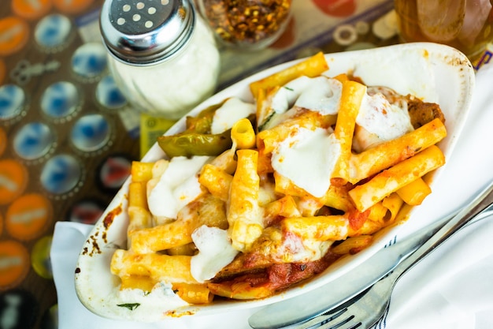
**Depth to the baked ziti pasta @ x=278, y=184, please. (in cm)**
approx. 48.4 cm

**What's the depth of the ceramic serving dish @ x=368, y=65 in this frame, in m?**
approx. 0.530 m

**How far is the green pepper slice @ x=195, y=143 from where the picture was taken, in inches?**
approx. 20.4 in

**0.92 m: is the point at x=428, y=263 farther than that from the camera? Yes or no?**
no

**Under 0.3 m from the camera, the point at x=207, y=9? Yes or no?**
no

